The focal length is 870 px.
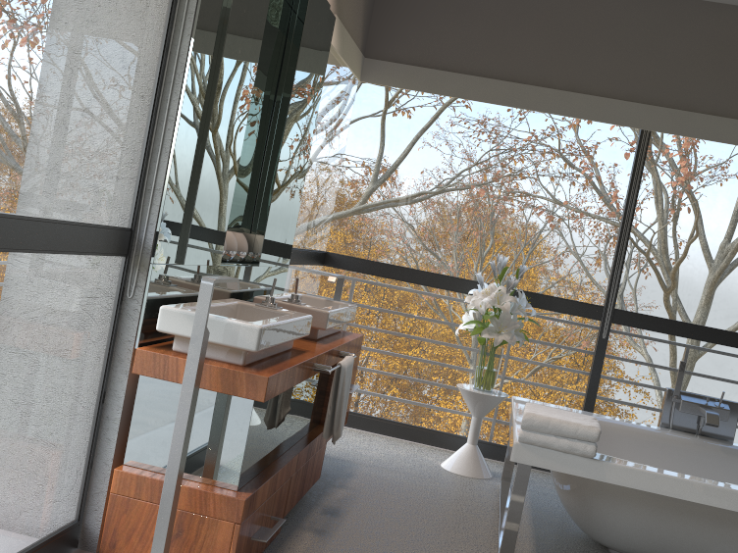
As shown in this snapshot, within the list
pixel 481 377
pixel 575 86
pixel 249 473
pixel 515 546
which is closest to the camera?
pixel 249 473

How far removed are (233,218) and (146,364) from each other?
1342 millimetres

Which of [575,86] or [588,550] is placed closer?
[588,550]

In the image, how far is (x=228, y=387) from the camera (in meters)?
2.77

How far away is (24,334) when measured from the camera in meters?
5.04

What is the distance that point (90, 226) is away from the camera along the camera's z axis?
101 inches

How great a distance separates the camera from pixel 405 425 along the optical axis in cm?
553

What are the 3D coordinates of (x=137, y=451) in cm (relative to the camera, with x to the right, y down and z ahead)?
(-76, 58, 289)

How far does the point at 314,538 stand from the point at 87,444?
1.98 m

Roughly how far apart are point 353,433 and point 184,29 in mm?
3185

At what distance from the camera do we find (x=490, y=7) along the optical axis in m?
5.40

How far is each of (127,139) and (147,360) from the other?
3016 mm

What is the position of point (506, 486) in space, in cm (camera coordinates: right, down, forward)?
(76, 115, 474)

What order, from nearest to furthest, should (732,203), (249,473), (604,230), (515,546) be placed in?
1. (249,473)
2. (515,546)
3. (732,203)
4. (604,230)

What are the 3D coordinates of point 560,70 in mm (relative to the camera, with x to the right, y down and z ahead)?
(1178, -1268, 5335)

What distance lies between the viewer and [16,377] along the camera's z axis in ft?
16.5

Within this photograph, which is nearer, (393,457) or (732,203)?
(393,457)

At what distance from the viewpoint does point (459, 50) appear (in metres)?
5.43

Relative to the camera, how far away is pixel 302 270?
26.8 feet

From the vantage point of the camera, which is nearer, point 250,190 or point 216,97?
point 216,97

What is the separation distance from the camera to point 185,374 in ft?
8.66

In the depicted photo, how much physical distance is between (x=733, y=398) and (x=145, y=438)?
5148 mm

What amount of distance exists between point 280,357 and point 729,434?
9.17 ft
